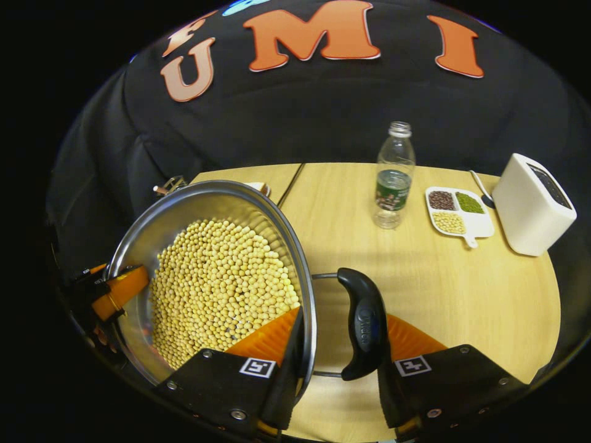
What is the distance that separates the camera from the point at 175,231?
9.22 inches

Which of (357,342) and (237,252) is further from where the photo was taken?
(237,252)

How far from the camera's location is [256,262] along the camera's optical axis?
0.667 feet

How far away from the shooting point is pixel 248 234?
0.219 meters

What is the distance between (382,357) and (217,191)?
0.689ft

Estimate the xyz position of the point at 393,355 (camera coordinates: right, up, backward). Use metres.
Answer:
(0.044, -0.076, -0.067)

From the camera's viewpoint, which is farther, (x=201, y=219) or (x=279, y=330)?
(x=201, y=219)

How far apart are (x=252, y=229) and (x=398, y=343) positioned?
18.4 cm

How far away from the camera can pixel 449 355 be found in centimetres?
4.7

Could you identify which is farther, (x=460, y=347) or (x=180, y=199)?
(x=180, y=199)

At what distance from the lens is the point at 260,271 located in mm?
197

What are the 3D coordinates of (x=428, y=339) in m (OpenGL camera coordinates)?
(0.070, -0.076, -0.072)

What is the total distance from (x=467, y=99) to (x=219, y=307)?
0.661 metres

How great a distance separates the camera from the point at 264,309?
0.169 m

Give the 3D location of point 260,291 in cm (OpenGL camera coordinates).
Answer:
(-3.7, -7.7, -18.1)

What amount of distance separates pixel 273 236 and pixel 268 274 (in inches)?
1.74

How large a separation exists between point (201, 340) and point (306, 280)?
0.165 meters

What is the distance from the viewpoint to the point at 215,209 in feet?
0.722

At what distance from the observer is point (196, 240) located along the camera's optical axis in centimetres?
23.4

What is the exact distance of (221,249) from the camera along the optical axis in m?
0.222

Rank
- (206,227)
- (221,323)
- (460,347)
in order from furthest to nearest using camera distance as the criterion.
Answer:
(206,227)
(221,323)
(460,347)

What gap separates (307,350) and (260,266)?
12.3 centimetres

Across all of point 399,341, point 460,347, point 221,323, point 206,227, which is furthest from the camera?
point 206,227
